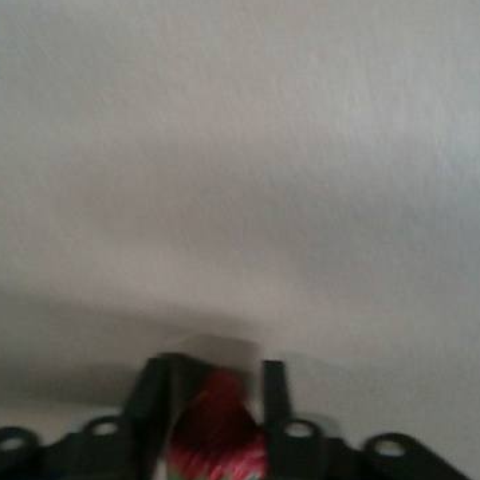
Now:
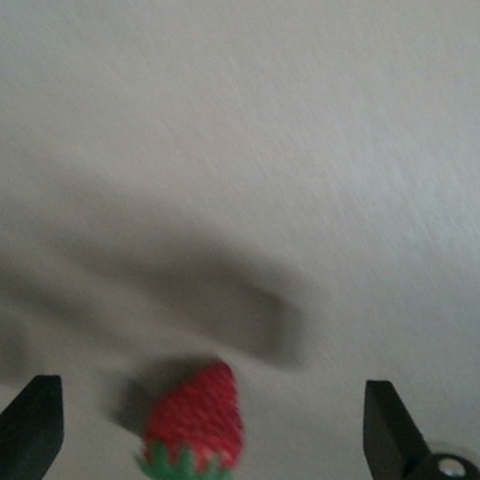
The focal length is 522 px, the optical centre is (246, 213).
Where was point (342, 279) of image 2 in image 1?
[476, 251]
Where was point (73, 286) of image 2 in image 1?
[219, 328]
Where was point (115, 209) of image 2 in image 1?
[242, 244]
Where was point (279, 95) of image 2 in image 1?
[373, 88]
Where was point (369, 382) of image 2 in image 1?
on the gripper
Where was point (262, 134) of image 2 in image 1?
[365, 131]
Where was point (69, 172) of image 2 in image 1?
[189, 221]
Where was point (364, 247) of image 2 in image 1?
out of view
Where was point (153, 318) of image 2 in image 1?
[302, 338]
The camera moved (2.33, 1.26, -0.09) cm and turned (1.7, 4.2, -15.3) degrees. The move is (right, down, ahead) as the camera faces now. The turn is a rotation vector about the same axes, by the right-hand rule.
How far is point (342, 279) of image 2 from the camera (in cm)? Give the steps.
Match in image 1: (476, 251)
Lens distortion: small
Corrected for the turn = (476, 251) rotated by (-1.7, -4.2, 15.3) degrees = (413, 318)
Shift in x = 413 − 342 = 71 px
Pixels from centre = 413 − 246 = 167 px
Depth = (focal length × move right − pixels from centre × move ahead) ÷ shift = (522 × 2.33 − 167 × (-0.09)) ÷ 71 = (1216.26 − (-15.03)) ÷ 71 = 1231.29 ÷ 71 = 17.3 cm
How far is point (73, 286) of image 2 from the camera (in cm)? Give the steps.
Match in image 1: (219, 328)
Lens distortion: small
Corrected for the turn = (219, 328) rotated by (-1.7, -4.2, 15.3) degrees = (149, 329)
Shift in x = 149 − 73 = 76 px
Pixels from centre = 149 − 246 = -97 px
Depth = (focal length × move right − pixels from centre × move ahead) ÷ shift = (522 × 2.33 − (-97) × (-0.09)) ÷ 76 = (1216.26 − 8.73) ÷ 76 = 1207.53 ÷ 76 = 15.9 cm
